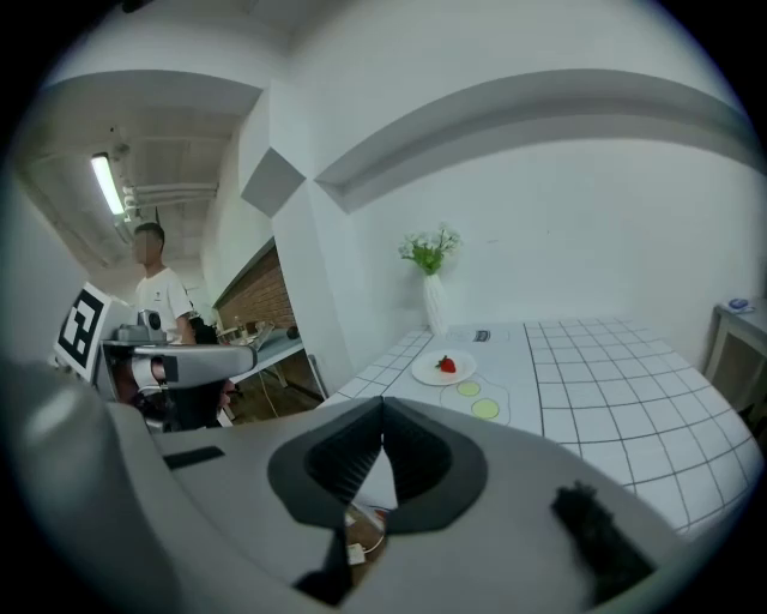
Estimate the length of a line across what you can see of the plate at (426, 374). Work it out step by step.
True size ≈ 15.2 cm
Edge pixels: (411, 367), (476, 367)
Apparent size = 476 - 411 = 65 px
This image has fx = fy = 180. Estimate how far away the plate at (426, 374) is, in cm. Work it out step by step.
Depth = focal length × true size / apparent size = 180 × 15.2 / 65 = 42.1 cm
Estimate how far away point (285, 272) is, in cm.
90.8
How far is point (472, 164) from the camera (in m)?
0.479
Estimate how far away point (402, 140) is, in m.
0.529
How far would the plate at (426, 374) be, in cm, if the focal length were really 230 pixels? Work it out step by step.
Depth = focal length × true size / apparent size = 230 × 15.2 / 65 = 53.8 cm
